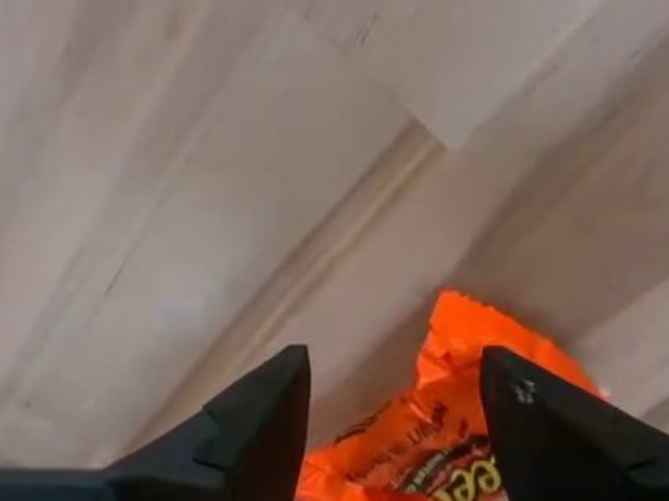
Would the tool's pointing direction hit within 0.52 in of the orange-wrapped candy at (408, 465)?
no
